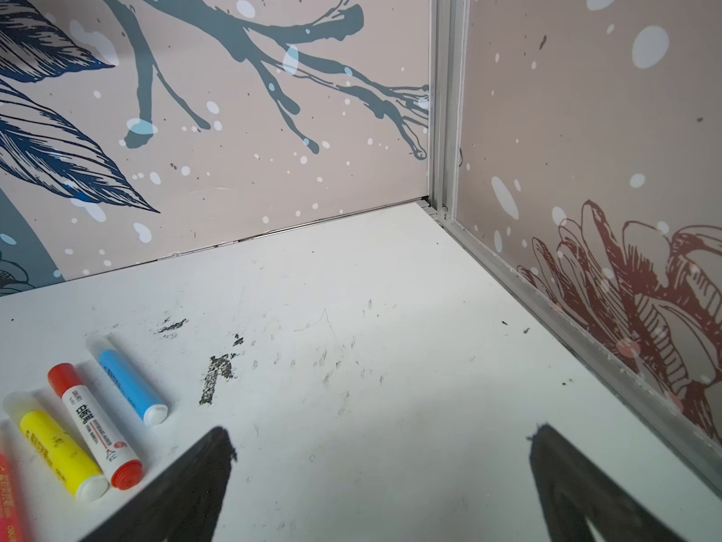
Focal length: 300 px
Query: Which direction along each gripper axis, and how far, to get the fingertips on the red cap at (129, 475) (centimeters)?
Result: In the end effector's own frame, reaching the red cap at (129, 475) takes a move of 16 centimeters left, 11 centimeters down and 5 centimeters forward.
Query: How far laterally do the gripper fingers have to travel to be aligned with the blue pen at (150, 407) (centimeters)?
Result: To be in line with the blue pen at (150, 407), the fingertips should slide 17 centimeters left.
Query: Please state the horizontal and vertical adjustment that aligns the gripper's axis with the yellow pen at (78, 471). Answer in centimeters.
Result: The sideways and vertical offset from the gripper's axis to the yellow pen at (78, 471) is 19 centimeters left and 11 centimeters down.
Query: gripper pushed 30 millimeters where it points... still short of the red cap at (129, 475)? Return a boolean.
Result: True
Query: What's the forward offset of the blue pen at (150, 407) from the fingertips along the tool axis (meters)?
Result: Looking down the gripper's axis, the fingertips are behind the blue pen at (150, 407) by 0.09 meters.
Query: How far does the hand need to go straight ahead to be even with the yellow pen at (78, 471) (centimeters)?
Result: Along where the gripper points, the separation between its tips and the yellow pen at (78, 471) is 6 centimeters.
